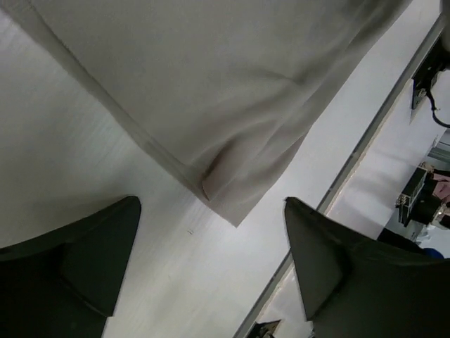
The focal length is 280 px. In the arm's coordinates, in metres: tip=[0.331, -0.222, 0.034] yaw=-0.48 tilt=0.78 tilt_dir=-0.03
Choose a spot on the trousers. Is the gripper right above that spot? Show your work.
Trousers: at (232, 91)
Going straight down, the gripper lands at: (181, 181)
Gap right in the image ≈ 0.039 m
Gap up in the image ≈ 0.047 m
Image right, in the arm's axes = (cos(yaw), sin(yaw)) = (cos(-0.48), sin(-0.48)) = (0.887, -0.462)
Image up, in the arm's axes = (-sin(yaw), cos(yaw)) = (0.462, 0.887)
Move = gap right × image right + gap up × image up = 0.039 × (0.887, -0.462) + 0.047 × (0.462, 0.887) = (0.056, 0.024) m
Target = tip + move = (0.331, -0.222) + (0.056, 0.024) = (0.387, -0.198) m
Distance to move = √(0.056² + 0.024²) = 0.061 m
Lined up (within 0.02 m)? 0.061 ≥ 0.02, so no
